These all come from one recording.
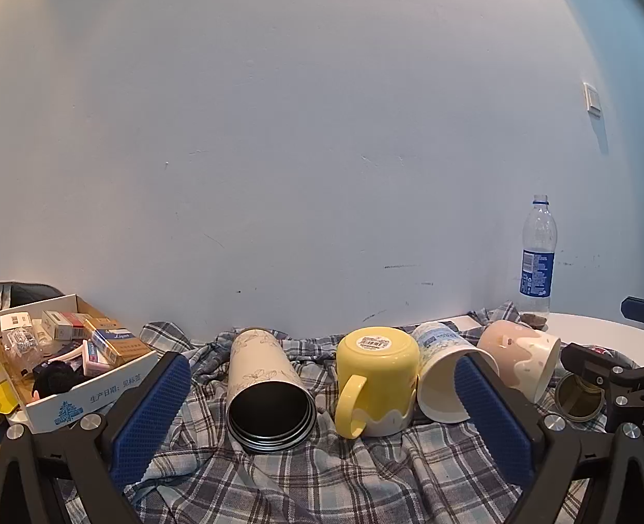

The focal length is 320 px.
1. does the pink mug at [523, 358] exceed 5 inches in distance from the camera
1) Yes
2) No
1)
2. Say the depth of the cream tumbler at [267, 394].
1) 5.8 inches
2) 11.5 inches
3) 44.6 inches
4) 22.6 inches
2)
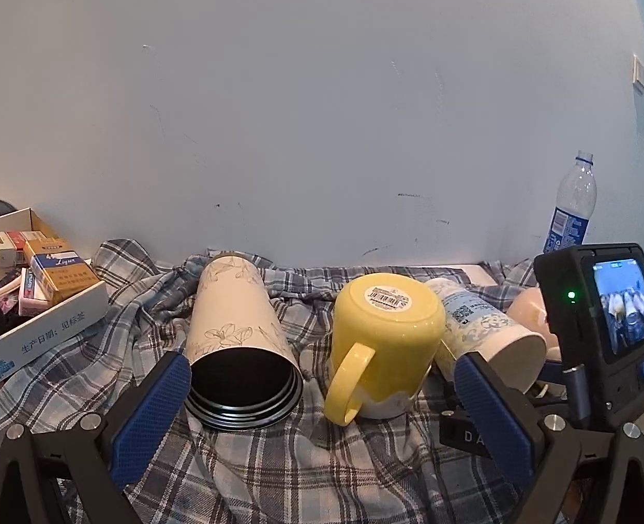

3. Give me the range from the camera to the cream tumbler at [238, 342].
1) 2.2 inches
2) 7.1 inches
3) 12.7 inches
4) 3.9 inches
2)
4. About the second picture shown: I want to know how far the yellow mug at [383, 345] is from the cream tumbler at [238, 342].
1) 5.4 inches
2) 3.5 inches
2)
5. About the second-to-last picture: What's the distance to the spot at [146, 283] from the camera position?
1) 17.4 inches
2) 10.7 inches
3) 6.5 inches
1)
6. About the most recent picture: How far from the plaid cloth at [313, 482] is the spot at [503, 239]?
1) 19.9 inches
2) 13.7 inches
1)
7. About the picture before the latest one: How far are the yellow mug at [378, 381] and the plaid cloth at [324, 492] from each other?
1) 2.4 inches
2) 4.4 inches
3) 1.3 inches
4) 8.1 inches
2)
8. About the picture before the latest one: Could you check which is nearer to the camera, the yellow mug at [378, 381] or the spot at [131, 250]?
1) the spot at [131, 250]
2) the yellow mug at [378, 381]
2)
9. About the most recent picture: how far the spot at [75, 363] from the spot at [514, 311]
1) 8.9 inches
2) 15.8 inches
2)
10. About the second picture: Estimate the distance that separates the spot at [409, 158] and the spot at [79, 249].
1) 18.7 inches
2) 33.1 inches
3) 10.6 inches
1)
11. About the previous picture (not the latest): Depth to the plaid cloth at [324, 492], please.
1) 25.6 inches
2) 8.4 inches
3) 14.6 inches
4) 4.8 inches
2)
